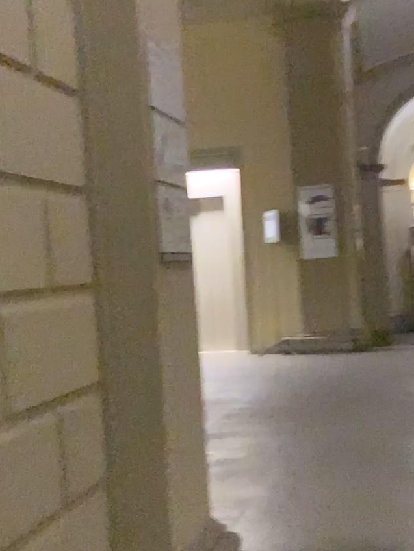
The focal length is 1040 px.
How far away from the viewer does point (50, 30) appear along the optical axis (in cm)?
281

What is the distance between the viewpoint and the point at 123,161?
318 centimetres

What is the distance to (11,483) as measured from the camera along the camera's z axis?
239 centimetres

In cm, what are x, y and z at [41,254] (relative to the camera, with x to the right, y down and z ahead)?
(-43, -5, 268)

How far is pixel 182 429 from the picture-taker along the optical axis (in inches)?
129

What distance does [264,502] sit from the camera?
15.3 ft

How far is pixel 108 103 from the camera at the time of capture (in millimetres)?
3133

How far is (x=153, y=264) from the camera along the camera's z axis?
127 inches

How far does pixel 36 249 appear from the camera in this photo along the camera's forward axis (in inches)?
104

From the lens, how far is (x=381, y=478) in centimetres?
490
